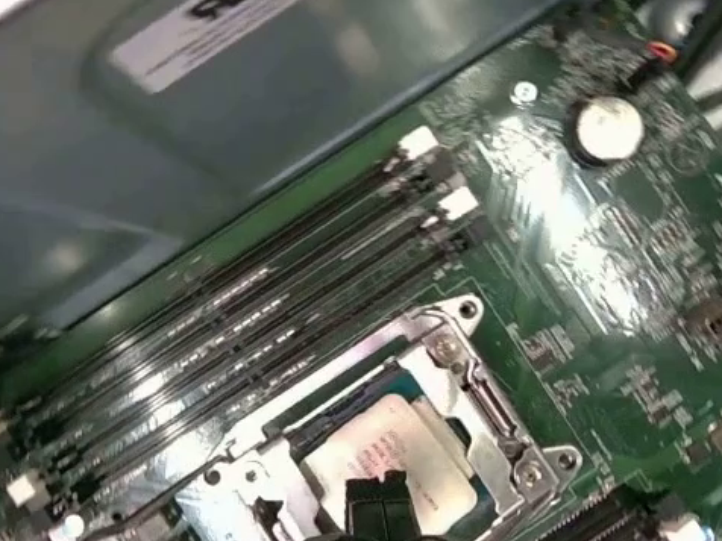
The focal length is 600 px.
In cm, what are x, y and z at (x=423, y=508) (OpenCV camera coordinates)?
(1.8, 7.0, 17.7)

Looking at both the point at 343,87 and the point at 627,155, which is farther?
the point at 627,155

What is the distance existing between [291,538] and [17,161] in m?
0.136

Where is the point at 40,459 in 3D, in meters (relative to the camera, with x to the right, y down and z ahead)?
(-0.094, 0.055, 0.172)

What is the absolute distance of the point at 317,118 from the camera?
15.1 cm

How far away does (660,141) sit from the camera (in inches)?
7.49

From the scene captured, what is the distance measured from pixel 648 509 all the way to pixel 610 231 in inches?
3.26

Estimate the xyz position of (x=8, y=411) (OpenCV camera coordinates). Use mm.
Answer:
(-103, 41, 172)

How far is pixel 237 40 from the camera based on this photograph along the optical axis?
3.38 inches

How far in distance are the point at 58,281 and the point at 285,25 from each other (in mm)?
96

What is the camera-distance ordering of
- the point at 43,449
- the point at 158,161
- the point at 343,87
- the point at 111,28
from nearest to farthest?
the point at 111,28 → the point at 158,161 → the point at 343,87 → the point at 43,449

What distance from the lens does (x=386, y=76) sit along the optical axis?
153 mm

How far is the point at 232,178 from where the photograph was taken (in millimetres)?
151

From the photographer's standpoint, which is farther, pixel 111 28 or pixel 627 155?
pixel 627 155

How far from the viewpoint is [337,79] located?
0.428 feet

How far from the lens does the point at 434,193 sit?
0.176 metres

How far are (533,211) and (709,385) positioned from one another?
7.7cm

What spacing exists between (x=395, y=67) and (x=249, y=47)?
6.6 centimetres

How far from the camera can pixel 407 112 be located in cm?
18.8

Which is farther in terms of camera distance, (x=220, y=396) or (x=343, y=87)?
(x=220, y=396)

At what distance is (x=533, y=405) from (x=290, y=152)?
0.349ft

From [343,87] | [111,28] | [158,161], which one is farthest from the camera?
[343,87]

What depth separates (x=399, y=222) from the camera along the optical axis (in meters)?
0.183
